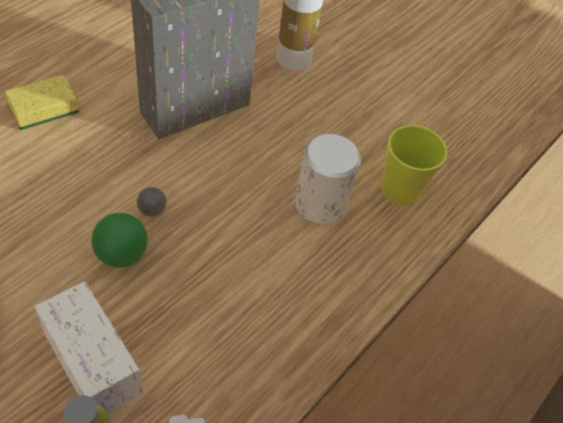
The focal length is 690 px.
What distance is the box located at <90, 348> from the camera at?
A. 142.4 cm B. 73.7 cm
B
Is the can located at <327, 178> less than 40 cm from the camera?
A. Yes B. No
B
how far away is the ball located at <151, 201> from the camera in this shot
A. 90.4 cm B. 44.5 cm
A
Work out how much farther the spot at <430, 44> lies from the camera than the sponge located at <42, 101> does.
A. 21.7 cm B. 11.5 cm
A
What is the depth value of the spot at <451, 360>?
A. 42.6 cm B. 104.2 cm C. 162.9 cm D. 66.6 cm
C
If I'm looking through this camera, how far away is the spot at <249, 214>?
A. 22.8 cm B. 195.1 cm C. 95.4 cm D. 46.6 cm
C
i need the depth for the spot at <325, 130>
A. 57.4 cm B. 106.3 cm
B
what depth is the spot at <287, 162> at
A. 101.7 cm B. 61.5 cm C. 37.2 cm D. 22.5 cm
A
